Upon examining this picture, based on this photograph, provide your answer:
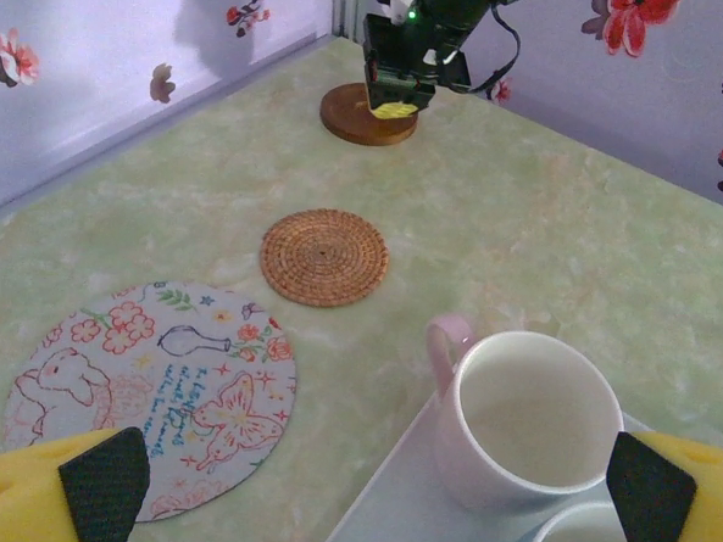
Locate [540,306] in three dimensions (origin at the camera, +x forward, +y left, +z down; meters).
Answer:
(0.396, -0.150, 0.030)

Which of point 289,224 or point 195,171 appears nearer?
point 289,224

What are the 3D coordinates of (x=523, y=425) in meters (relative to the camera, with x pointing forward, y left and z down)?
(0.292, -0.100, 0.096)

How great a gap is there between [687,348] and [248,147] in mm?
440

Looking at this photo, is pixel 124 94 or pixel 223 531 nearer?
pixel 223 531

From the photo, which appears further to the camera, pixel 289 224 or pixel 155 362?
pixel 289 224

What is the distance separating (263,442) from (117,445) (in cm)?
23.0

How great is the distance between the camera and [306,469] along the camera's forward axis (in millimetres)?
299

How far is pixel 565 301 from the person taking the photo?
40.2 cm

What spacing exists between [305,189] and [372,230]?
0.083 metres

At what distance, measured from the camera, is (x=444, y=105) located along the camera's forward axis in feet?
1.895

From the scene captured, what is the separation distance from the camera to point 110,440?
0.087 m

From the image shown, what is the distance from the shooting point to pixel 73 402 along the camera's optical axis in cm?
31.2

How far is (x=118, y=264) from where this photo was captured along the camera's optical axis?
38.7 cm

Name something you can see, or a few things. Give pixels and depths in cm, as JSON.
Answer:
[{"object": "white cup", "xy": [529, 422], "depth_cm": 28.6}, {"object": "counter", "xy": [566, 227], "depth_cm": 46.0}]

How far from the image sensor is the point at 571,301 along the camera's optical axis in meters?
0.402

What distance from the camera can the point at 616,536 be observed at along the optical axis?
206 mm

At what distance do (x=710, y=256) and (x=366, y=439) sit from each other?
381 mm
